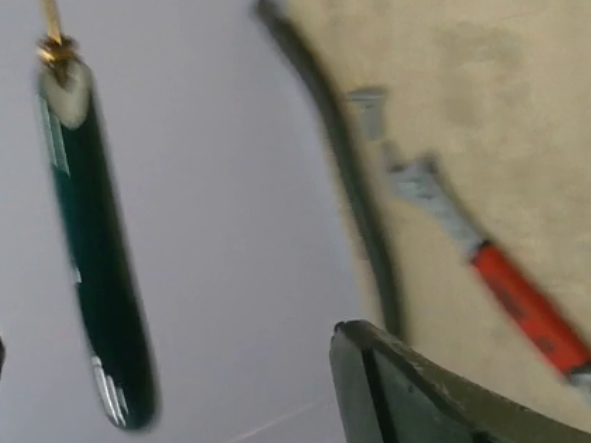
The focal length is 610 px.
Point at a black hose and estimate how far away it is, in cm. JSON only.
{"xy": [284, 35], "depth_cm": 57.7}
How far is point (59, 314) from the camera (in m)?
0.65
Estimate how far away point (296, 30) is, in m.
0.59
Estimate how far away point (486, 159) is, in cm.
40.4
